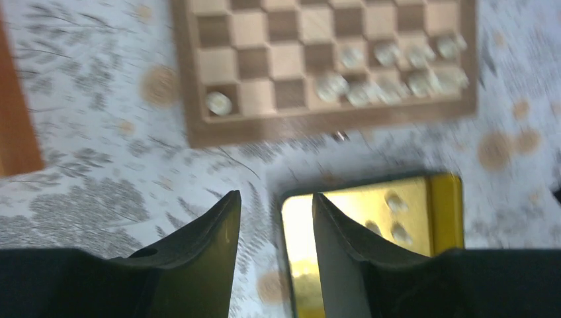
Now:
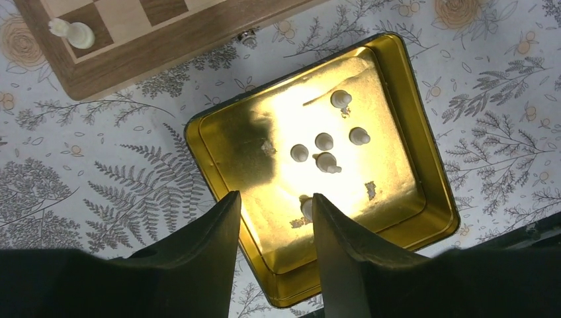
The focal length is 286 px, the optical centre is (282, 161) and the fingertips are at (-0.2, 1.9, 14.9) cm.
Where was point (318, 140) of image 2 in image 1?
[367, 223]
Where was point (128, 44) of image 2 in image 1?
[253, 120]
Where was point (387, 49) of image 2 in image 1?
[444, 180]
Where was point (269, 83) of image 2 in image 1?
[350, 186]
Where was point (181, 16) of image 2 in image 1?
[301, 111]
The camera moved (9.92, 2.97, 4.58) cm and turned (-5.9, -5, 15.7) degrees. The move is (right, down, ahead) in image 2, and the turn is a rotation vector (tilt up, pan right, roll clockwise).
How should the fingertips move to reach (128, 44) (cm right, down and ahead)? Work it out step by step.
Match in image 1: (253, 120)
Lens distortion: small
Corrected for the turn = (253, 120) rotated by (5.9, 5, -15.7) degrees = (263, 96)
Disparity in x = 263 - 128 = 135 px
Pixels from centre = 263 - 282 = -19 px
Depth = (focal length * move right - pixels from centre * move ahead) / disparity = (286 * 9.92 - (-19) * 4.58) / 135 = (2837.12 - (-87.02)) / 135 = 2924.14 / 135 = 21.7 cm
Right of the camera: about -11.8 cm
Down from the camera: about -9.1 cm
From the fingertips = (right, down, depth) - fingertips = (-11.8, -9.1, 21.7) - (-0.2, 1.9, 14.9) = (-11.6, -11.0, 6.8) cm
Would the fingertips close on that exact spot? no
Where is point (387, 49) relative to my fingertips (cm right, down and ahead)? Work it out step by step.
Match in image 1: (444, 180)
Lens distortion: small
Corrected for the turn = (444, 180) rotated by (5.9, 5, -15.7) degrees = (475, 100)
Disparity in x = 475 - 387 = 88 px
Pixels from centre = 475 - 282 = 193 px
Depth = (focal length * move right - pixels from centre * move ahead) / disparity = (286 * 9.92 - 193 * 4.58) / 88 = (2837.12 - 883.94) / 88 = 1953.18 / 88 = 22.2 cm
Right of the camera: about 8.3 cm
Down from the camera: about -8.9 cm
From the fingertips = (right, down, depth) - fingertips = (8.3, -8.9, 22.2) - (-0.2, 1.9, 14.9) = (8.5, -10.8, 7.3) cm
Would the fingertips close on that exact spot? no
